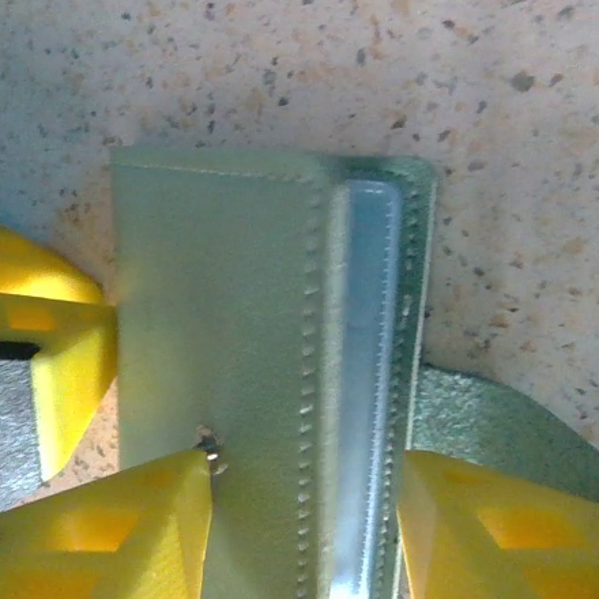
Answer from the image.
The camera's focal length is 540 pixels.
In the eye-in-hand camera, the up/down gap between the gripper's aim and the card holder at (272, 266) is three centimetres up.
